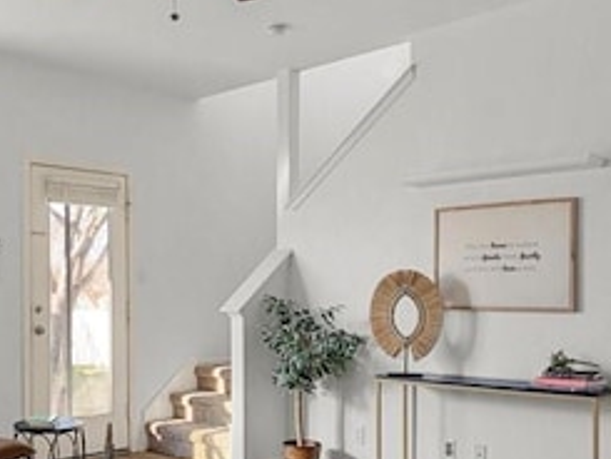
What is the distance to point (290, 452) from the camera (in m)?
5.25

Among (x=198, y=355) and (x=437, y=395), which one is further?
(x=198, y=355)

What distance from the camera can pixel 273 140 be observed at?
7626 millimetres

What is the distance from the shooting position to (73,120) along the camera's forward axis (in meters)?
5.78

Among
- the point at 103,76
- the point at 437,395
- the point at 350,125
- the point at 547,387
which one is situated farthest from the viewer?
the point at 350,125

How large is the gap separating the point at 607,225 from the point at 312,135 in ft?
12.0

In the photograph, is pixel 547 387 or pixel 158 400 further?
pixel 158 400

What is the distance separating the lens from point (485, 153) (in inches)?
192

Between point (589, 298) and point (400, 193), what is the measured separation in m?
1.32

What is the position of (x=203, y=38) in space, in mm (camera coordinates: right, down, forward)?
(-672, -1199, 5196)

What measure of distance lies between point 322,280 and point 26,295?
2.06 metres

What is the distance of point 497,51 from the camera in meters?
4.89

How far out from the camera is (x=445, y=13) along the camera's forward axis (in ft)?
16.2

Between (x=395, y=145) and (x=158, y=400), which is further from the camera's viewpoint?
(x=158, y=400)

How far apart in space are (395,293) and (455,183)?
0.73 metres

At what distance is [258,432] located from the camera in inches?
216

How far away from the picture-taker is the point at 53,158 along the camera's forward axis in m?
5.59

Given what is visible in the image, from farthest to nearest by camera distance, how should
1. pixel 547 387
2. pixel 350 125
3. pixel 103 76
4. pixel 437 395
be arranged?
pixel 350 125 > pixel 103 76 > pixel 437 395 > pixel 547 387

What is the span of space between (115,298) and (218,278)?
1.15 meters

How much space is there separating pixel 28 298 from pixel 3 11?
1.91m

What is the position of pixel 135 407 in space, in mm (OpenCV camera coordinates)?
(-1342, 1407, 6099)

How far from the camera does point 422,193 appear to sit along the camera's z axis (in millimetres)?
5117

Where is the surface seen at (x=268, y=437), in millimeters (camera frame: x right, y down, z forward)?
(-272, 1470, 5546)
